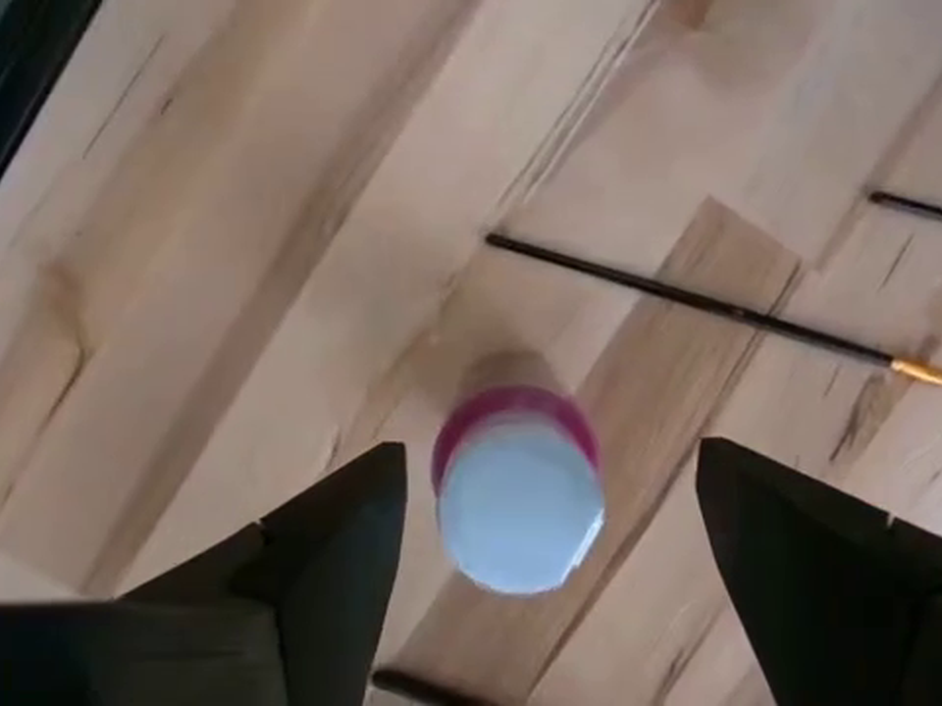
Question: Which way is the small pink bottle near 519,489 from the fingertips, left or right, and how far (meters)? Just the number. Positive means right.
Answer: -0.008

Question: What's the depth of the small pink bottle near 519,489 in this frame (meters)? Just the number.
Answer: 0.116

